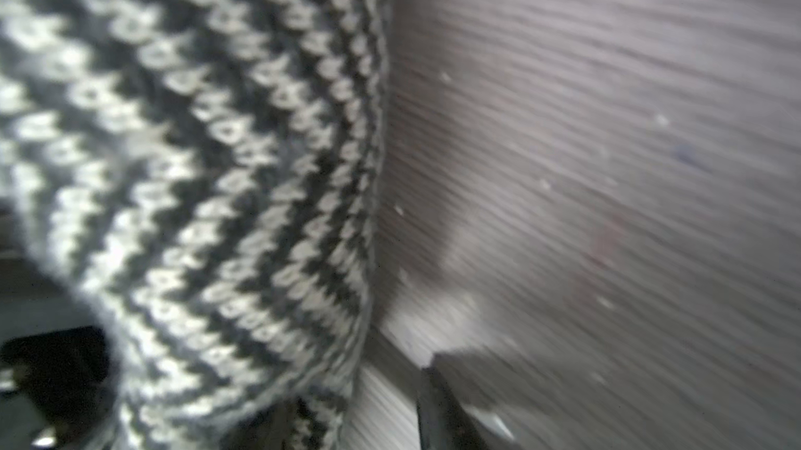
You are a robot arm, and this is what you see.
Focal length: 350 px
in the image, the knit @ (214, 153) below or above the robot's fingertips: above
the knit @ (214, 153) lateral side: left
